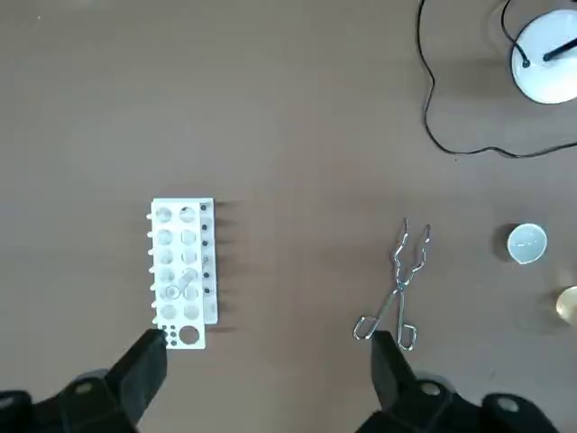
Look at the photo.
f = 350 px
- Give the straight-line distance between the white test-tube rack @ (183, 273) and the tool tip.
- 15.0 in
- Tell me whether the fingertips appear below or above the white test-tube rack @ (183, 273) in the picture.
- below
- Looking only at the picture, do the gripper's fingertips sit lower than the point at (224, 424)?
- no
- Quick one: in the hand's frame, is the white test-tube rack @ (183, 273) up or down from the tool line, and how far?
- down by 2.7 in
